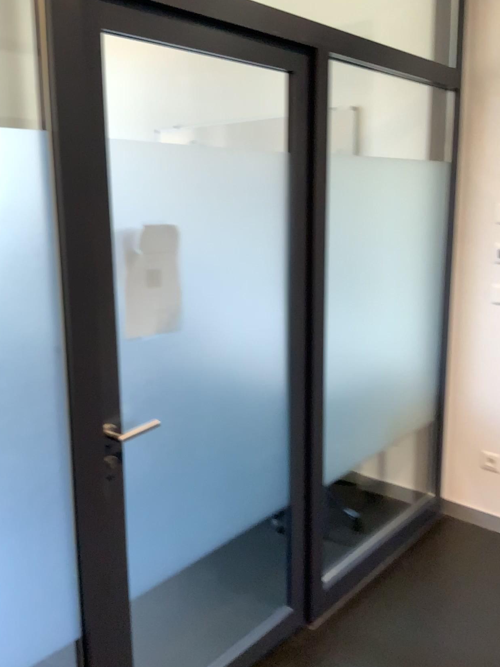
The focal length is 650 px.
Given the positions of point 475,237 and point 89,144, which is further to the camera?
point 475,237

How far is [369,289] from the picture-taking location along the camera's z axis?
2.58 metres

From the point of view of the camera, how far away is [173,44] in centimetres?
162

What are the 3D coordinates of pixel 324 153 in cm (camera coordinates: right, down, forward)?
(24, -59, 211)

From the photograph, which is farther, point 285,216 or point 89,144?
point 285,216

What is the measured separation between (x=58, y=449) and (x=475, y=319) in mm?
2154

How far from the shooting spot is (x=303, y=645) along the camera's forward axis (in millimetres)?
2374

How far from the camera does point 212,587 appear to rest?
2.71 m

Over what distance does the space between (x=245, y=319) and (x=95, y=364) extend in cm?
60

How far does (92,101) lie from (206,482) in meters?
1.15

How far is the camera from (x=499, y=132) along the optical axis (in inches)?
111

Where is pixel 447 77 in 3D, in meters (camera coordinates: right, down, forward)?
(0.85, -1.10, 2.76)

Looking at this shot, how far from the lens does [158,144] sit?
1677mm

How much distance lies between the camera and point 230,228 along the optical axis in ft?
6.12

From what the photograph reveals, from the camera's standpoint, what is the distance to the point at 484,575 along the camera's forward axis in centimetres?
279

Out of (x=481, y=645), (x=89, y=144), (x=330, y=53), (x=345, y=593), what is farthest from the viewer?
(x=345, y=593)

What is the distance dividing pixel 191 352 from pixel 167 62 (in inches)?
113

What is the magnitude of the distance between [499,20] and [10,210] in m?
2.37

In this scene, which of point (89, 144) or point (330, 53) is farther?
point (330, 53)

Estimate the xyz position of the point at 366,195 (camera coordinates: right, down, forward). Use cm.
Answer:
(50, -59, 276)

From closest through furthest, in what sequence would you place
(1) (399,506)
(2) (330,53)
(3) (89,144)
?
(3) (89,144) < (2) (330,53) < (1) (399,506)

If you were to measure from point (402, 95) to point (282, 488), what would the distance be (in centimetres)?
196

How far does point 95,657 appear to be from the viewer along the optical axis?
172 centimetres
